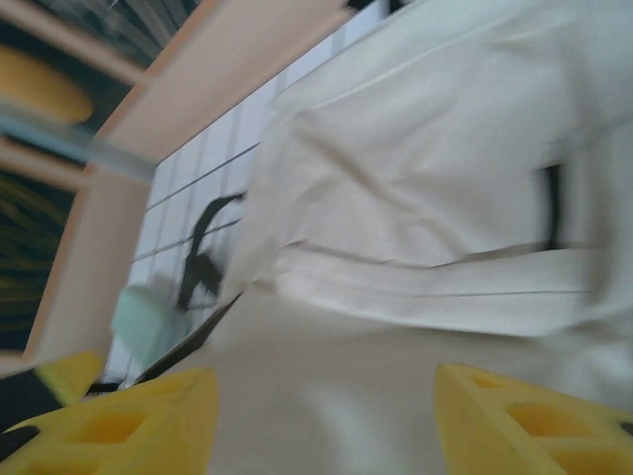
(1) which is nearer, point column 241, row 262 or the bag located at column 415, row 198
Solution: bag located at column 415, row 198
(2) So how far away from us is point column 626, row 361 in this picture? [millimetres] Number only.
Solution: 157
(3) With point column 491, row 364 as zero, what's the depth of point column 343, row 315? [millimetres] Number only.
Solution: 78
(4) How far is point column 356, row 406 from me, looking through this camera? [millimetres] Number only.
Solution: 223
(5) Is point column 628, row 288 out past 100 millimetres from the camera?
Solution: Yep.
(6) I want to know how far the bag located at column 415, row 198 is from point column 628, row 288. [millimetres] Number only.
Solution: 122
(7) Now find how far point column 626, row 361 is from point column 343, row 315. [millimetres] Number only.
Solution: 158
